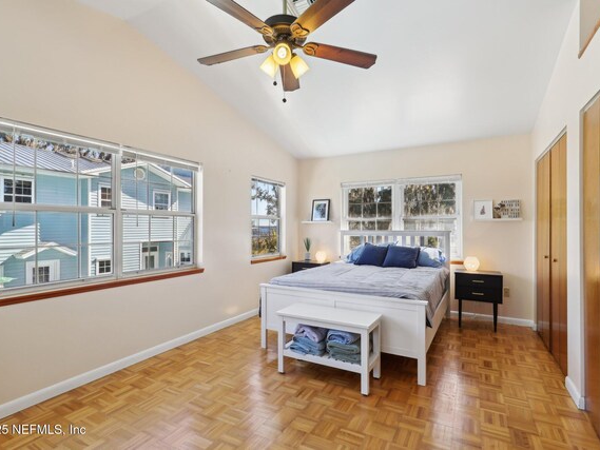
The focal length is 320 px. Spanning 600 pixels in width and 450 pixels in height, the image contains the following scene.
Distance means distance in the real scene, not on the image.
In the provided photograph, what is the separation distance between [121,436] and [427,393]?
6.82ft

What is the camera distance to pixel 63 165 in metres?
2.62

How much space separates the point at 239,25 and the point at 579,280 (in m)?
3.30

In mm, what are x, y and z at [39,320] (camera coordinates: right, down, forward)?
(-1904, 702, 2379)

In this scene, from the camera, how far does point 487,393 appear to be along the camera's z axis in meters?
2.36

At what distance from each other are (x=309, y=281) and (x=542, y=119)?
3.01m

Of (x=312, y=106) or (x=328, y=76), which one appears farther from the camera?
(x=312, y=106)

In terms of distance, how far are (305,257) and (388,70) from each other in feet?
10.6

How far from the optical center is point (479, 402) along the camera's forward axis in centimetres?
225

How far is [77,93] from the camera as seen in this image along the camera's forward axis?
8.49 feet

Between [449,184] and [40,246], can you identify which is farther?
[449,184]

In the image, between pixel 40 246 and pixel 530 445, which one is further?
pixel 40 246

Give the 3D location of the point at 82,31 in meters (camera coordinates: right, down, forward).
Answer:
(-1.74, -1.56, 2.61)

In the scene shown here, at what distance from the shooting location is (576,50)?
2.25 metres

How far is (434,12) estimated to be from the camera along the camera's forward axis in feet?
7.87

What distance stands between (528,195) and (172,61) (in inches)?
174

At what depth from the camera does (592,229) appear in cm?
195

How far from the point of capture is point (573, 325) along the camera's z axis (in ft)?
7.40

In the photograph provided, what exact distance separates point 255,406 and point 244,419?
0.54 ft

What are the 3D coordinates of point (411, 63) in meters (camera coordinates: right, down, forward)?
(1.05, -1.51, 2.96)

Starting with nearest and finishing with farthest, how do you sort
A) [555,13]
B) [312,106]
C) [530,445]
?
[530,445] → [555,13] → [312,106]

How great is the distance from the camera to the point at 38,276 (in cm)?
248

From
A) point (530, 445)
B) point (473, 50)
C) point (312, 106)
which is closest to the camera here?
point (530, 445)
